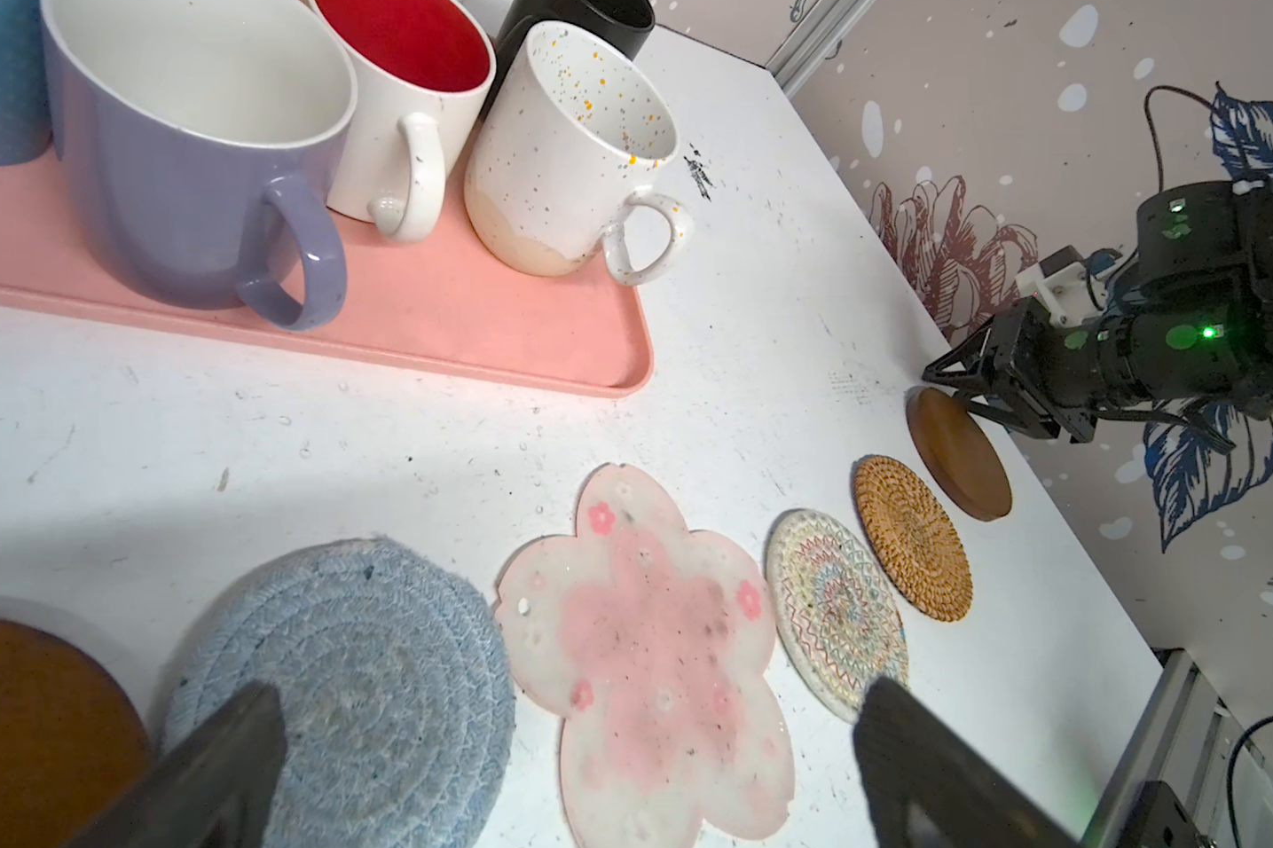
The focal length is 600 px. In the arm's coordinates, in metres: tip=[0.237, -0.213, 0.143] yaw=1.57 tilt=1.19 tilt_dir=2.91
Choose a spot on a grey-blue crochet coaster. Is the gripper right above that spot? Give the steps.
Grey-blue crochet coaster: at (363, 676)
Spot straight below the gripper: (349, 788)
Error right in the picture ≈ -0.002 m
Error up in the picture ≈ 0.029 m
Picture right, in the arm's axes = (cos(yaw), sin(yaw)) = (cos(1.57), sin(1.57)) = (0.001, 1.000)
Picture up, in the arm's axes = (-sin(yaw), cos(yaw)) = (-1.000, 0.001)
Move = error right * picture right + error up * picture up = -0.002 * (0.001, 1.000) + 0.029 * (-1.000, 0.001) = (-0.029, -0.002) m
New position = tip + move = (0.237, -0.213) + (-0.029, -0.002) = (0.208, -0.215) m
Length of the move = sqrt((-0.029)^2 + (-0.002)^2) = 0.029 m
Lined up (within 0.02 m)? 0.029 >= 0.02, so no
